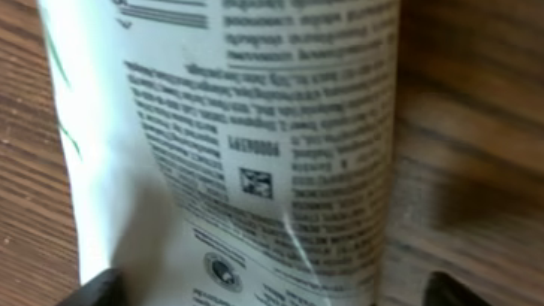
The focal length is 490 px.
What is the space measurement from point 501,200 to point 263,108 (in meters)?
0.064

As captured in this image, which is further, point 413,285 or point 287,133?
point 413,285

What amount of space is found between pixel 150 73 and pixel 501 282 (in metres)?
0.092

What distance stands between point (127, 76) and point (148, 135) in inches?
0.40

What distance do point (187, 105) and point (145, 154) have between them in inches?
0.64

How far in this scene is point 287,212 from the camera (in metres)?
0.074

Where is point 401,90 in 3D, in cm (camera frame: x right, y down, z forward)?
(2.6, -1.3, 9.6)

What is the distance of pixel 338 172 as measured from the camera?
70 millimetres

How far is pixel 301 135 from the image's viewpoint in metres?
0.067

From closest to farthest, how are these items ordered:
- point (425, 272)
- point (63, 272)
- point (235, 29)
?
point (235, 29) < point (425, 272) < point (63, 272)

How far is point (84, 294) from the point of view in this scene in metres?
0.082

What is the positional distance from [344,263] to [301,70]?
0.033 m

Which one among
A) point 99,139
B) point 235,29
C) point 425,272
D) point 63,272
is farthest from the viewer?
point 63,272

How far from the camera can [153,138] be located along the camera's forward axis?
0.079 meters

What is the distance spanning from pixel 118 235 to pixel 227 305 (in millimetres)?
25

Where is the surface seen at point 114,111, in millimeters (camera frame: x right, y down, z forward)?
(-26, -7, 81)

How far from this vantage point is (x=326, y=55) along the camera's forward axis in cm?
6.1

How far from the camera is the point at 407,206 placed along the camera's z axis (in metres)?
0.109

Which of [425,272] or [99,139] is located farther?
[425,272]

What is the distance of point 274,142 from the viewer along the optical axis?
68mm

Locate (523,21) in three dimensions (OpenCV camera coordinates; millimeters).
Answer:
(45, -23, 85)

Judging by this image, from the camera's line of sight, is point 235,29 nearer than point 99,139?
Yes

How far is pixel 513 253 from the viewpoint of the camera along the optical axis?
0.355ft
